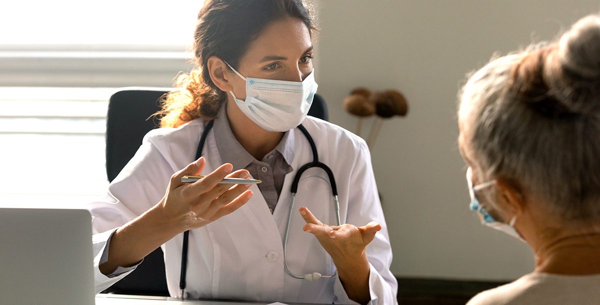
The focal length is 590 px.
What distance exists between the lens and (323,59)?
2.71 meters

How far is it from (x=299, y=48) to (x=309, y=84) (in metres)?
0.11

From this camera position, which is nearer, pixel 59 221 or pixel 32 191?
pixel 59 221

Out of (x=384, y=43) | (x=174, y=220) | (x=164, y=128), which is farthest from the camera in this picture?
(x=384, y=43)

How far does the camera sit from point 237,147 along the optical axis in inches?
58.6

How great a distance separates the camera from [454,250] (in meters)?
2.76

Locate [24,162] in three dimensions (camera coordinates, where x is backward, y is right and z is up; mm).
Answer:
(-3010, -1406, -52)

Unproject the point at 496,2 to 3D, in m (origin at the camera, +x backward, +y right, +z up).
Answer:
(-2.59, 0.86, 0.66)

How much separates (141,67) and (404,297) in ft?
5.45

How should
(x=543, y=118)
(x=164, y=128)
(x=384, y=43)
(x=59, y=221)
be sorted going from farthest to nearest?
(x=384, y=43)
(x=164, y=128)
(x=59, y=221)
(x=543, y=118)

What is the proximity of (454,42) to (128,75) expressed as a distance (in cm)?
154

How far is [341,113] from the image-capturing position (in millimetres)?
2752

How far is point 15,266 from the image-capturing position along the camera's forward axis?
0.91 meters

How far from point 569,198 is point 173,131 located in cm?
101

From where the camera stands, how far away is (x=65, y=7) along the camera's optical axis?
288cm

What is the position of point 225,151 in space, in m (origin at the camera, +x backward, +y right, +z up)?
(-1.49, -0.19, 0.00)

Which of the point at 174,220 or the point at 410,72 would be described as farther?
the point at 410,72

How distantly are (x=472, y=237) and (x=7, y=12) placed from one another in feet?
8.19

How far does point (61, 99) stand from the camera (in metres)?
2.91

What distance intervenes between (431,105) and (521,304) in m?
2.00

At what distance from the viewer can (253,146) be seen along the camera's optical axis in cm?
155

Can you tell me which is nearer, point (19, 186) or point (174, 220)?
point (174, 220)

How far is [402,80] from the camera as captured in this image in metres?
2.68
